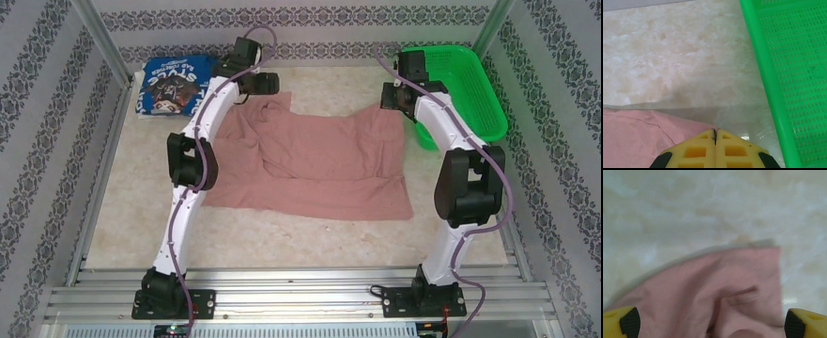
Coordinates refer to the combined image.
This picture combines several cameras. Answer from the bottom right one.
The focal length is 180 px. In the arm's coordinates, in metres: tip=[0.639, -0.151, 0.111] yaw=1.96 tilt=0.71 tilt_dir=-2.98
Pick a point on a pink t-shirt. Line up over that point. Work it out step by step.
Pink t-shirt: at (719, 299)
Going straight down, the gripper lands at: (696, 306)
Gap right in the image ≈ 0.022 m
Gap up in the image ≈ 0.006 m
Image right, in the arm's axes = (cos(yaw), sin(yaw)) = (cos(1.96), sin(1.96)) = (-0.379, 0.925)
Image up, in the arm's axes = (-sin(yaw), cos(yaw)) = (-0.925, -0.379)
Move = gap right · image right + gap up · image up = 0.022 · (-0.379, 0.925) + 0.006 · (-0.925, -0.379) = (-0.014, 0.018) m
Target = tip + move = (0.639, -0.151) + (-0.014, 0.018) = (0.625, -0.133) m
Distance to move = √((-0.014)² + 0.018²) = 0.023 m
Already lined up (within 0.02 m)? 0.023 ≥ 0.02, so no
